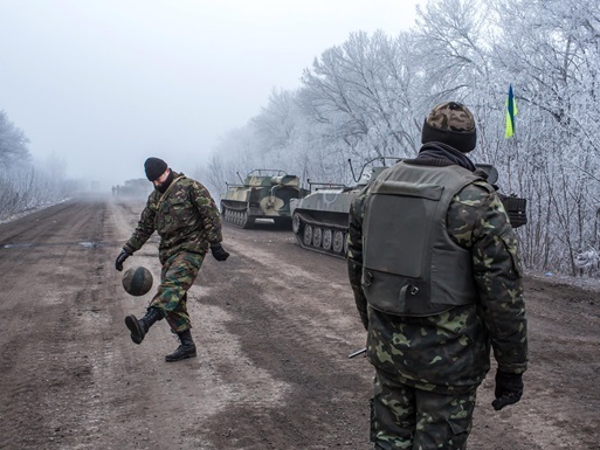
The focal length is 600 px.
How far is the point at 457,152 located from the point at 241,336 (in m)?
3.93

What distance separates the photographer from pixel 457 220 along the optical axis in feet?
6.52

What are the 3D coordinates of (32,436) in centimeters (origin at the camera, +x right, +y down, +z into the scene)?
(-152, 120, 343)

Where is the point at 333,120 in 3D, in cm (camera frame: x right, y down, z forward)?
(150, -460, 2633)

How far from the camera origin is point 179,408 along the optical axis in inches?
151

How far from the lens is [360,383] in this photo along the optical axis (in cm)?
432

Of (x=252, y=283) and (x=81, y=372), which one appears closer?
(x=81, y=372)

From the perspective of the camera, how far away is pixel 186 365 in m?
4.77

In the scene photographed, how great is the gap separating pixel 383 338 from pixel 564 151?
923 cm

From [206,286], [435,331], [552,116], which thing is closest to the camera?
[435,331]

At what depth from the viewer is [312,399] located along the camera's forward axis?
4.02 metres

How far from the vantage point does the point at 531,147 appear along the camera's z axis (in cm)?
1155

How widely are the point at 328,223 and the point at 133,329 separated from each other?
920cm

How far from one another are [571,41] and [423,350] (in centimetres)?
1313

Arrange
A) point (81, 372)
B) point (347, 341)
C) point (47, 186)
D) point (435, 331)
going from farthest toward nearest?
1. point (47, 186)
2. point (347, 341)
3. point (81, 372)
4. point (435, 331)

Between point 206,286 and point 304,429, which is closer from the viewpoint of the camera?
point 304,429

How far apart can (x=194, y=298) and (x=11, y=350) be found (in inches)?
102

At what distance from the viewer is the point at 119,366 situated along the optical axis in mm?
4725

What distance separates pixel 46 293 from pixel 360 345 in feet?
14.2

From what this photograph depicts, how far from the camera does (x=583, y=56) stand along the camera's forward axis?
10.9 metres

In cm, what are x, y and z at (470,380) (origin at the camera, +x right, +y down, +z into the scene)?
(59, 54, 205)

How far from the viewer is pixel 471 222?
1980mm

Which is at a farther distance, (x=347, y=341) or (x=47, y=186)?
(x=47, y=186)
